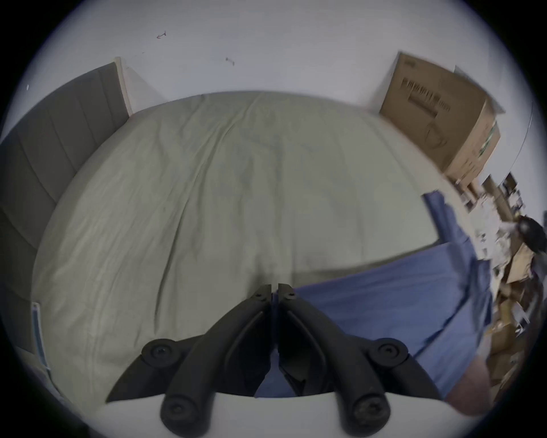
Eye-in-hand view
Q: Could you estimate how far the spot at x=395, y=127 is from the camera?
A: 0.652 m
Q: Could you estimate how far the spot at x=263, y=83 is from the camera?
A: 0.622 m
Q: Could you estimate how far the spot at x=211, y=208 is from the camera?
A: 0.208 m
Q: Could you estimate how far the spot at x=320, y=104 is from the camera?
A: 0.581 m
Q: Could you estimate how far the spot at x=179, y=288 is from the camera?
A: 0.146 m
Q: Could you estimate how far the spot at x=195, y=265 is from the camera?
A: 0.163 m
